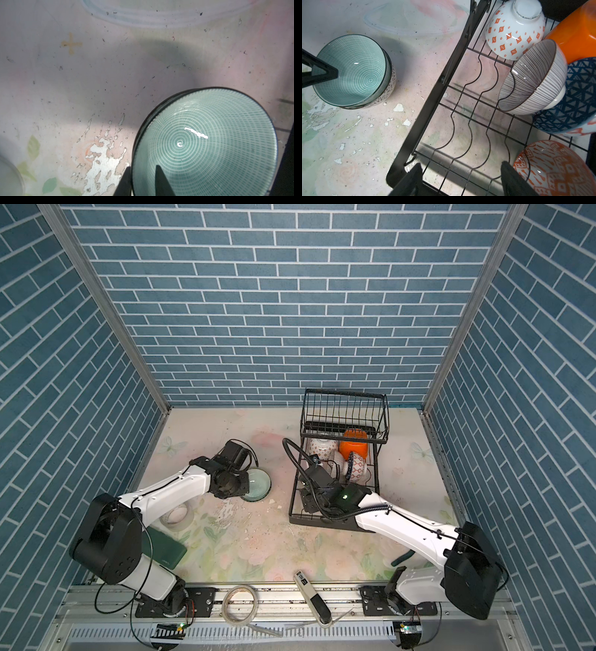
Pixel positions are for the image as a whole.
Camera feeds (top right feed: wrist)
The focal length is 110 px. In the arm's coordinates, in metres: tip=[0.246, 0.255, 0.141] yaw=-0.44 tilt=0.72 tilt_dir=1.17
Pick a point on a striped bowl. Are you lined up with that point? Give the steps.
Striped bowl: pixel (534, 77)
Spot straight below the gripper: (461, 149)
Gap right in the picture ≈ 0.131 m
Gap up in the picture ≈ 0.116 m
Picture right, in the arm's axes = (cos(yaw), sin(yaw)) = (cos(-0.44), sin(-0.44)) = (0.905, -0.426)
Picture up, in the arm's axes = (-sin(yaw), cos(yaw)) = (0.426, 0.905)
Move = gap right × picture right + gap up × picture up = 0.131 × (0.905, -0.426) + 0.116 × (0.426, 0.905) = (0.168, 0.049) m
New position = tip + move = (0.246, 0.255) + (0.168, 0.049) = (0.414, 0.304) m
Distance to move = √(0.168² + 0.049²) = 0.175 m
Lined up (within 0.02 m)? 0.175 ≥ 0.02, so no
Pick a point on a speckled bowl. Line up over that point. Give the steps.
Speckled bowl: pixel (386, 93)
Spot straight below the gripper: (461, 149)
Gap right in the picture ≈ -0.128 m
Gap up in the picture ≈ 0.092 m
Picture right, in the arm's axes = (cos(yaw), sin(yaw)) = (cos(-0.44), sin(-0.44)) = (0.905, -0.426)
Picture up, in the arm's axes = (-sin(yaw), cos(yaw)) = (0.426, 0.905)
Move = gap right × picture right + gap up × picture up = -0.128 × (0.905, -0.426) + 0.092 × (0.426, 0.905) = (-0.077, 0.138) m
New position = tip + move = (0.246, 0.255) + (-0.077, 0.138) = (0.169, 0.393) m
Distance to move = √((-0.077)² + 0.138²) = 0.158 m
Lined up before moving (within 0.02 m)? 0.158 ≥ 0.02, so no
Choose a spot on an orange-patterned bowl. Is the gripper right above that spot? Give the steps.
Orange-patterned bowl: pixel (556, 171)
Spot straight below the gripper: (461, 149)
Gap right in the picture ≈ 0.148 m
Gap up in the picture ≈ -0.029 m
Picture right, in the arm's axes = (cos(yaw), sin(yaw)) = (cos(-0.44), sin(-0.44)) = (0.905, -0.426)
Picture up, in the arm's axes = (-sin(yaw), cos(yaw)) = (0.426, 0.905)
Move = gap right × picture right + gap up × picture up = 0.148 × (0.905, -0.426) + (-0.029) × (0.426, 0.905) = (0.122, -0.089) m
New position = tip + move = (0.246, 0.255) + (0.122, -0.089) = (0.368, 0.166) m
Distance to move = √(0.122² + (-0.089)²) = 0.151 m
Lined up (within 0.02 m)? 0.151 ≥ 0.02, so no
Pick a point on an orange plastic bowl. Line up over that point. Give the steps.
Orange plastic bowl: pixel (587, 29)
Spot straight below the gripper: (461, 149)
Gap right in the picture ≈ 0.180 m
Gap up in the picture ≈ 0.159 m
Picture right, in the arm's axes = (cos(yaw), sin(yaw)) = (cos(-0.44), sin(-0.44)) = (0.905, -0.426)
Picture up, in the arm's axes = (-sin(yaw), cos(yaw)) = (0.426, 0.905)
Move = gap right × picture right + gap up × picture up = 0.180 × (0.905, -0.426) + 0.159 × (0.426, 0.905) = (0.231, 0.067) m
New position = tip + move = (0.246, 0.255) + (0.231, 0.067) = (0.477, 0.322) m
Distance to move = √(0.231² + 0.067²) = 0.241 m
Lined up before moving (within 0.02 m)? 0.241 ≥ 0.02, so no
